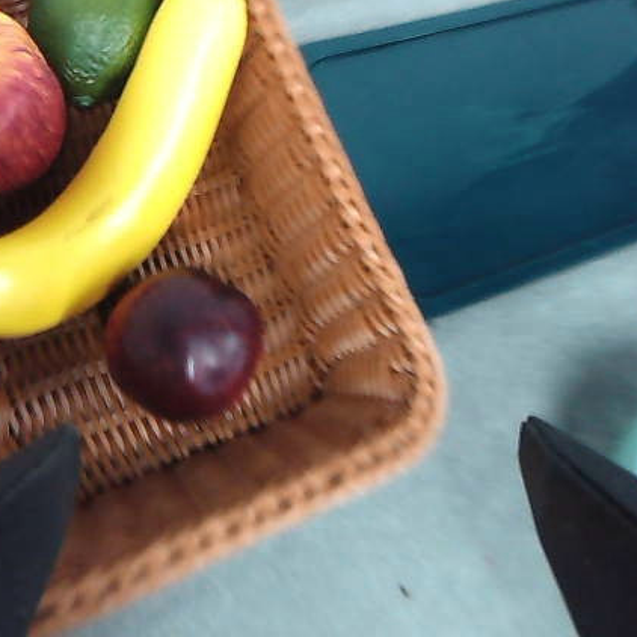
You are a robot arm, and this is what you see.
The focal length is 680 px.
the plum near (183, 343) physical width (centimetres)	5.7
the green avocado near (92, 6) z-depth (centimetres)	29.0
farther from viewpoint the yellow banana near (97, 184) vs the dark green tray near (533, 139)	dark green tray
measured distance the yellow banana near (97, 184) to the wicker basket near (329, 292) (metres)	0.107
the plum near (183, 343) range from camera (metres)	0.248
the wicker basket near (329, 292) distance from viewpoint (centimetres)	30.0
